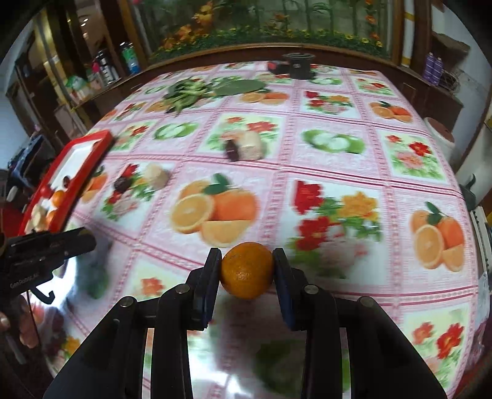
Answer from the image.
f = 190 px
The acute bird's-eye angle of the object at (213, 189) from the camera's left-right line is 5 degrees.
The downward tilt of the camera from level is 54 degrees.
